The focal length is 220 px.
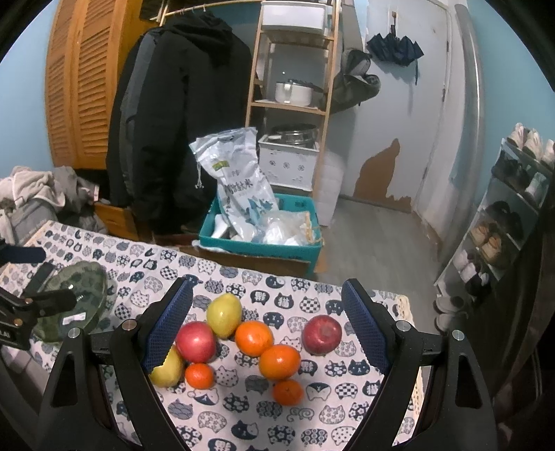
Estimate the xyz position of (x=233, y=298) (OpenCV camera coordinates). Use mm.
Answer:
(-78, 130, 361)

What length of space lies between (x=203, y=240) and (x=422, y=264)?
126.5 centimetres

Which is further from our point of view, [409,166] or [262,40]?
[409,166]

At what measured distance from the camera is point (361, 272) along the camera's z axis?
1041 millimetres

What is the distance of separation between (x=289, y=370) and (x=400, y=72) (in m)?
1.761

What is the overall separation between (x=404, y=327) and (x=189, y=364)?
0.338m

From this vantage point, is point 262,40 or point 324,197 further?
point 324,197

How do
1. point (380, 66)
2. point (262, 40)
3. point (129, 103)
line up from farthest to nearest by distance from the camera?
point (380, 66), point (262, 40), point (129, 103)

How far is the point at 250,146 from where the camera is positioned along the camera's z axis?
67.4cm

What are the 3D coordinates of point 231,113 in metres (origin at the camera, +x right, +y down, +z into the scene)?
(-0.166, -0.409, 0.698)

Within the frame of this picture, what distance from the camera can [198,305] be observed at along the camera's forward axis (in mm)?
391

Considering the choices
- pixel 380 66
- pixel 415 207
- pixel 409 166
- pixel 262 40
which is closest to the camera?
pixel 262 40

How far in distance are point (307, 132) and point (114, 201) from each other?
2.773 feet

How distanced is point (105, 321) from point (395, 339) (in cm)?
44.9

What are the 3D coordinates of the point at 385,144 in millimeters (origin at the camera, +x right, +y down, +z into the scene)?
(823, -610, 1401)

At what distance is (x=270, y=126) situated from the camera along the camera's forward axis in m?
1.010

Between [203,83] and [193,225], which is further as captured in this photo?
[193,225]

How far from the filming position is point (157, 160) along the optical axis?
0.585m

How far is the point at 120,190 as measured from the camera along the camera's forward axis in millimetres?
669

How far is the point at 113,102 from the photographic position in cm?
55.3

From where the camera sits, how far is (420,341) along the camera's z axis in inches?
2.43

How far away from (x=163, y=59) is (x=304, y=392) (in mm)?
901

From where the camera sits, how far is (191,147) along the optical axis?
1.836 ft
